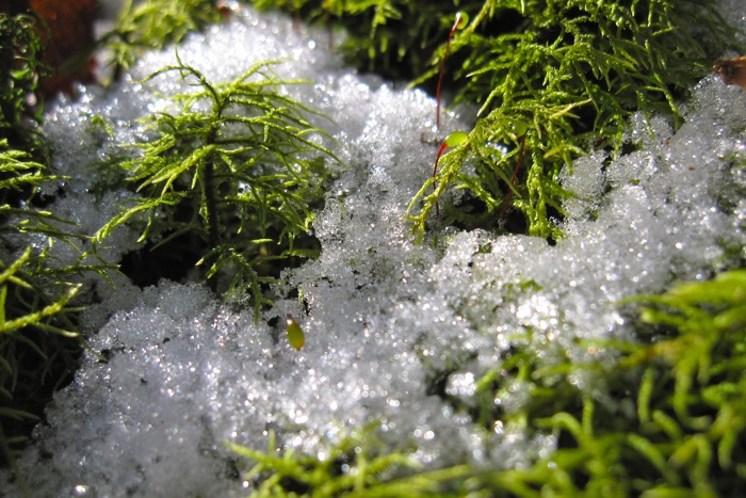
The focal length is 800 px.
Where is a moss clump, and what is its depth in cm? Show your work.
Location: (229, 179)
Edges: (221, 290), (236, 79)
Apparent size = √((236 - 221)² + (290 - 79)²) = 212 px
True size ≈ 3.3 cm
Distance from the camera = focal length × true size / apparent size = 800 × 3.3 / 212 = 12.5 cm
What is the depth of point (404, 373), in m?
0.101
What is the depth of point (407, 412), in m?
0.097
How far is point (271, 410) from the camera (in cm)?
10.3
